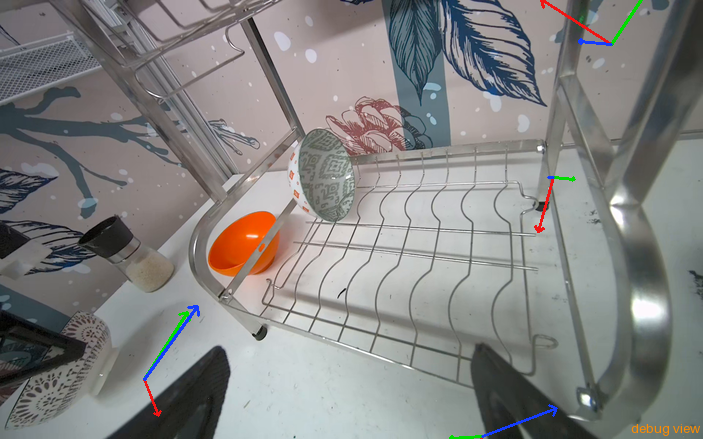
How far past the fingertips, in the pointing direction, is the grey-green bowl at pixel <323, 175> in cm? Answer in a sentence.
The axial distance from the jaws to the grey-green bowl at pixel <323, 175> is 30.9 cm.
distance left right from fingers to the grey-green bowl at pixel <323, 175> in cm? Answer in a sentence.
The lateral offset of the grey-green bowl at pixel <323, 175> from the gripper fingertips is 3.8 cm left.
